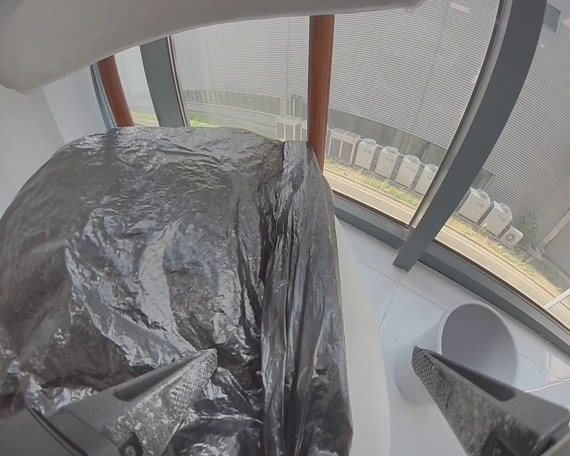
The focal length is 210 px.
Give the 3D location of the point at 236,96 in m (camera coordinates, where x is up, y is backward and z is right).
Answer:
(0.559, -0.799, -0.211)

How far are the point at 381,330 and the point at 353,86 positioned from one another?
705 millimetres

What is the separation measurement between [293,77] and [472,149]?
1.905 feet

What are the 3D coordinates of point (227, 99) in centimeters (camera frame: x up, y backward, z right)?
(56.9, -83.7, -26.2)

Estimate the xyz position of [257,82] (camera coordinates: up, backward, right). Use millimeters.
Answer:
(552, -706, -114)

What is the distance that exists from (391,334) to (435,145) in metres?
0.549

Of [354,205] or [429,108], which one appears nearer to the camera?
[429,108]

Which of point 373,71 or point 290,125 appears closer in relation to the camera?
point 373,71

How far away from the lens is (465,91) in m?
0.339

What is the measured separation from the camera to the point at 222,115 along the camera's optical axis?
91.4 cm

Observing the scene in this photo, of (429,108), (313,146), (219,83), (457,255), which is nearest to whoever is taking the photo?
(313,146)

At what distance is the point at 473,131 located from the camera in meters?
0.286

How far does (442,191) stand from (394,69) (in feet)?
1.126

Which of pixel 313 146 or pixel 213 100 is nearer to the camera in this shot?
pixel 313 146

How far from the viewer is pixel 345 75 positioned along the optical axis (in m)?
0.520

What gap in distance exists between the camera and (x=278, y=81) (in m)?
0.659

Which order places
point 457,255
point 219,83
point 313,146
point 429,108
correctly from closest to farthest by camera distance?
1. point 313,146
2. point 429,108
3. point 457,255
4. point 219,83

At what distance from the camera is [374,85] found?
1.597 feet

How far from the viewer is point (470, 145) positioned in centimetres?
30.4

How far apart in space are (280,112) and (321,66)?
1.981ft

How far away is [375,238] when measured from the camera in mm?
701

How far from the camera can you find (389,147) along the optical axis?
572 millimetres

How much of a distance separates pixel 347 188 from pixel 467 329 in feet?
1.971
